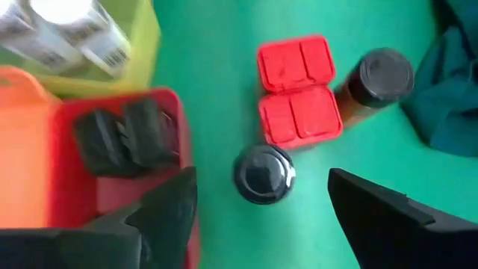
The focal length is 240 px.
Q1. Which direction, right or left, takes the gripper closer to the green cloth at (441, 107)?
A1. right

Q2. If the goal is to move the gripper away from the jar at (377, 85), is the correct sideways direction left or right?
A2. left

